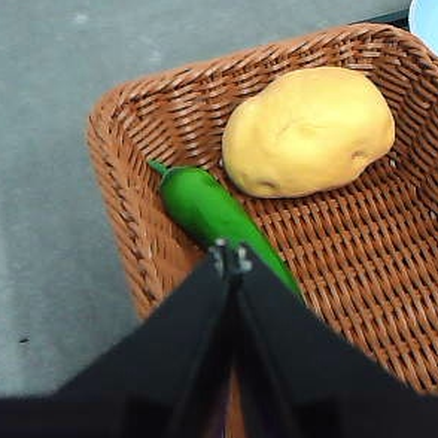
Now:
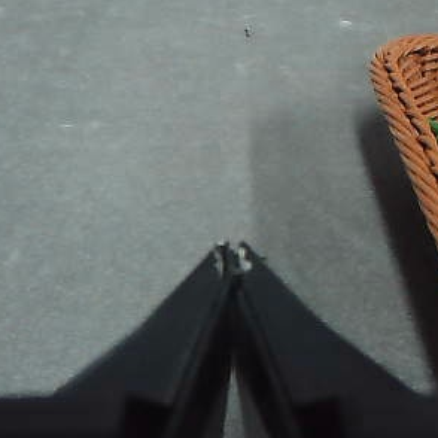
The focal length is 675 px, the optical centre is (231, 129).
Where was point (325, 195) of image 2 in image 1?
[76, 248]
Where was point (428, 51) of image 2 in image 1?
[141, 97]
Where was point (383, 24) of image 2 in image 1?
[117, 14]
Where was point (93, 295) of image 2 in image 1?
out of view
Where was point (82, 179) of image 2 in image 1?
out of view
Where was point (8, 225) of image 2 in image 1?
out of view
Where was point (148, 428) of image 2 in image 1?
on the gripper
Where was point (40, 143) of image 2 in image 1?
out of view
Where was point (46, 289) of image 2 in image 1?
out of view
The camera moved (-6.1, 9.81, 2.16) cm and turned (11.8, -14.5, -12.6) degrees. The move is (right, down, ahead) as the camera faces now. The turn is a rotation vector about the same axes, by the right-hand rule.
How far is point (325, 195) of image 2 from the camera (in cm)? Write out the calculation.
In image 1: (76, 248)
Lens distortion: small
With the camera's turn undone = (76, 248) rotated by (-11.8, 14.5, 12.6) degrees = (207, 373)
Disparity in y = 373 - 195 = 178 px
Pixels from centre = 373 - 129 = 244 px
Depth = (focal length × move down - pixels from centre × move ahead) / disparity = (675 × 9.81 - 244 × 2.16) / 178 = (6621.75 - 527.04) / 178 = 6094.71 / 178 = 34.2 cm
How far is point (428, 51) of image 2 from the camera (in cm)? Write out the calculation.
In image 1: (141, 97)
Lens distortion: small
With the camera's turn undone = (141, 97) rotated by (-11.8, 14.5, 12.6) degrees = (306, 236)
Disparity in y = 236 - 51 = 185 px
Pixels from centre = 236 - 129 = 107 px
Depth = (focal length × move down - pixels from centre × move ahead) / disparity = (675 × 9.81 - 107 × 2.16) / 185 = (6621.75 - 231.12) / 185 = 6390.63 / 185 = 34.5 cm
